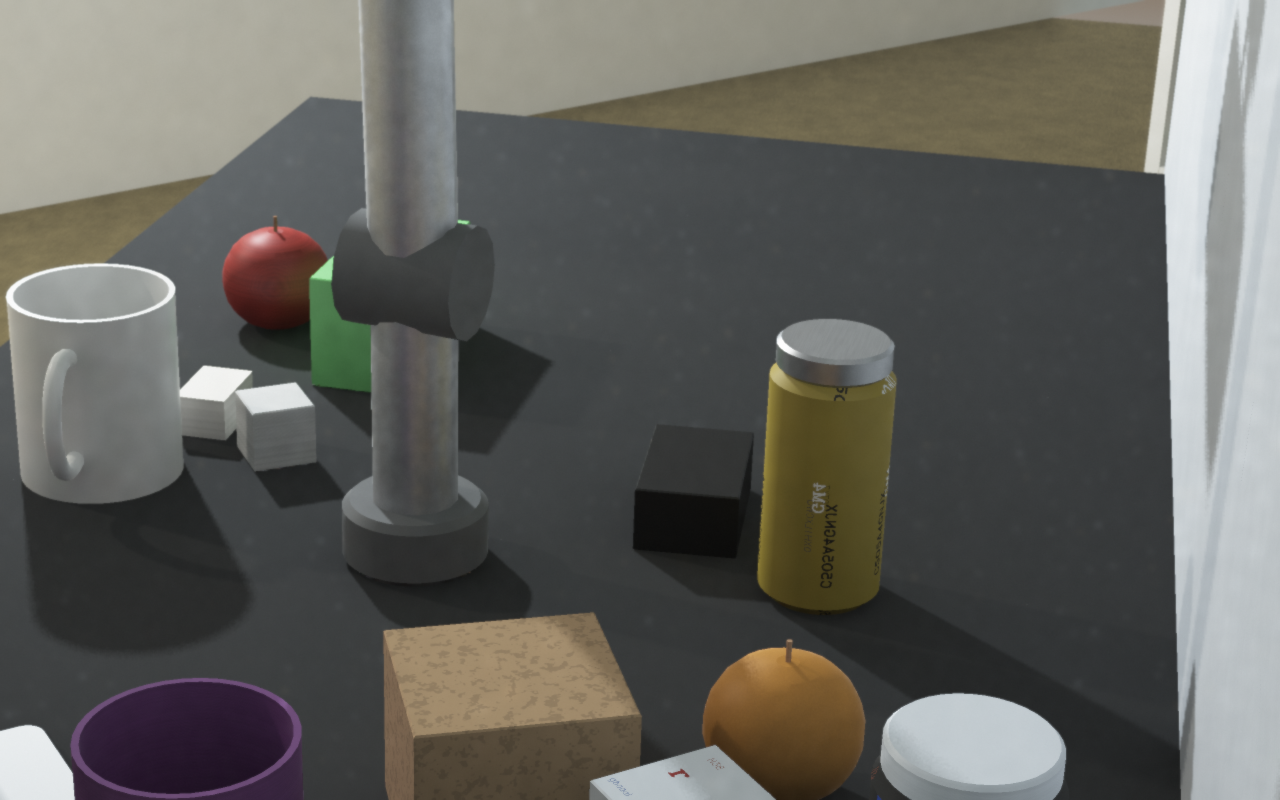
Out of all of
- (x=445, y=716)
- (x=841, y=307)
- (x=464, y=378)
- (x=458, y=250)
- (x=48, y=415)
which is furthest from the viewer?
(x=841, y=307)

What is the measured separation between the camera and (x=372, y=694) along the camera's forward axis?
1093mm

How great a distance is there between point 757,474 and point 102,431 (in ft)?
1.21

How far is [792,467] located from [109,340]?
0.38 m

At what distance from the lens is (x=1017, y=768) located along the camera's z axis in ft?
2.79

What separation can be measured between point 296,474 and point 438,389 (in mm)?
178

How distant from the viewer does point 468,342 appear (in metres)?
1.50

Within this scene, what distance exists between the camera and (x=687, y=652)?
3.739 ft

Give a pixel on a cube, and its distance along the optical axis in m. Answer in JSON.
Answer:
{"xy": [275, 427], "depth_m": 1.306}

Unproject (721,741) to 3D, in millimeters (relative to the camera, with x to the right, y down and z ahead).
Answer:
(35, 147, 994)

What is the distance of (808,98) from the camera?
467.9cm

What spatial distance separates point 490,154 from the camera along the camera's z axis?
6.166ft

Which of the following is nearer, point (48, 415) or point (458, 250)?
point (458, 250)

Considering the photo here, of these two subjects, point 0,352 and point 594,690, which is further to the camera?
point 0,352

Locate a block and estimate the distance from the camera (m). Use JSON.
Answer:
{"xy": [212, 402], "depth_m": 1.343}

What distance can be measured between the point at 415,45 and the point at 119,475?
32.9 cm

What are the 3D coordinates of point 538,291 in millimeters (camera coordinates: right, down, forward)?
(-70, -75, 1594)

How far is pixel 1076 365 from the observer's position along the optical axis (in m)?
1.50

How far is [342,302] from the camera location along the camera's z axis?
115.0 cm
